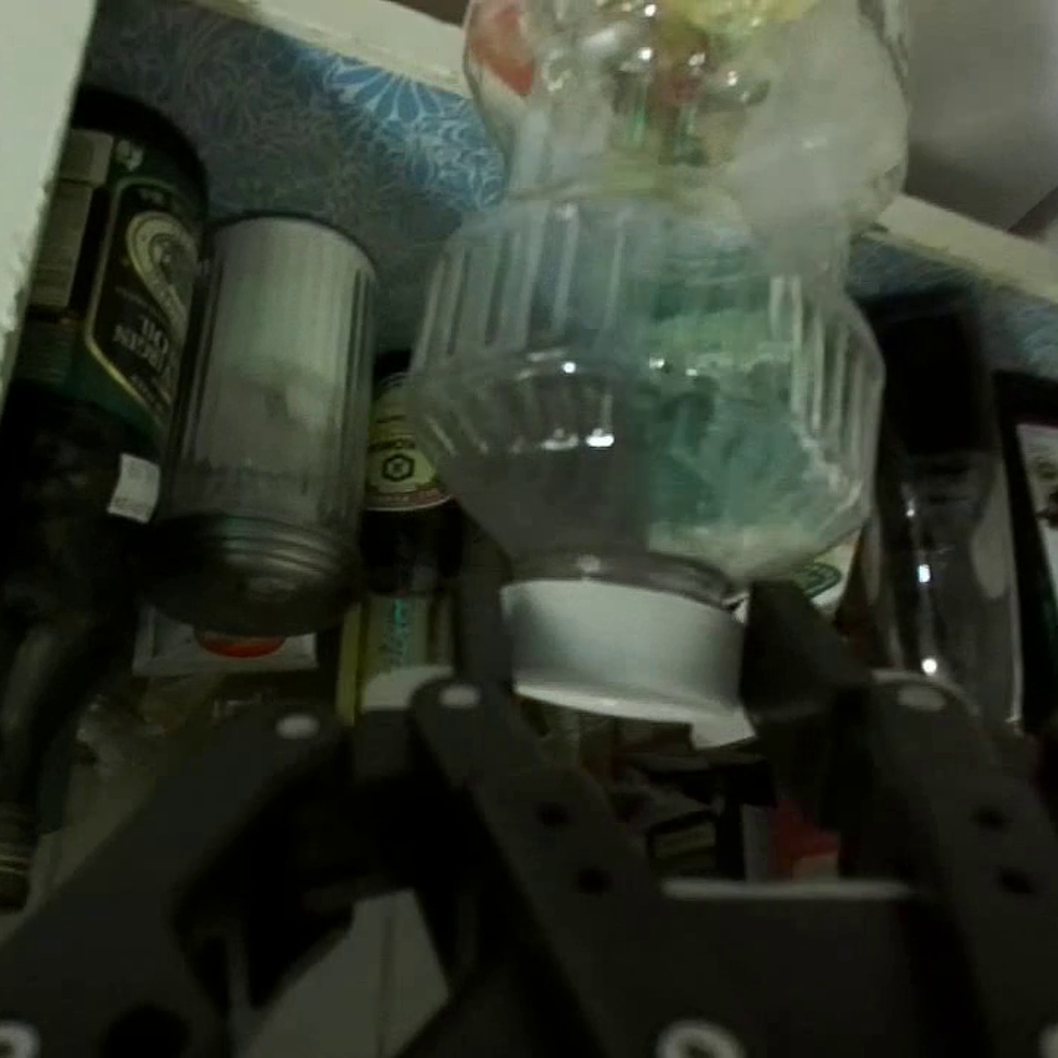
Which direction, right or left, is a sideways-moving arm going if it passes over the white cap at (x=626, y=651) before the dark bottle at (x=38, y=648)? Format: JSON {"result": "left"}
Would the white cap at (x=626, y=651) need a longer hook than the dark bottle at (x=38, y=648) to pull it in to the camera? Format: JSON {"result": "no"}
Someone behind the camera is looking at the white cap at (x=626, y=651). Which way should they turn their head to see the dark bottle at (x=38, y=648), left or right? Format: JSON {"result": "left"}
